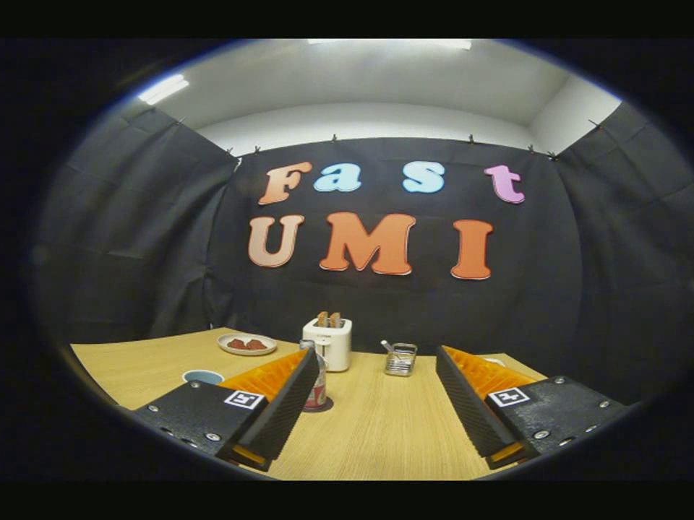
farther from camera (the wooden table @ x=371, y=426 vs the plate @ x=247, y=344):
The plate.
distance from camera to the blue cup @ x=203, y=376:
0.31 metres.
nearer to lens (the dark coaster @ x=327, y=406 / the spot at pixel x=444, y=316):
The dark coaster @ x=327, y=406.
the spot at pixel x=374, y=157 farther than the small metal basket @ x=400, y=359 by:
0.43 metres.
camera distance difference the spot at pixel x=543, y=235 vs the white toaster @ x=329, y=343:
0.19 metres.
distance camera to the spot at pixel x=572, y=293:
0.69 metres.
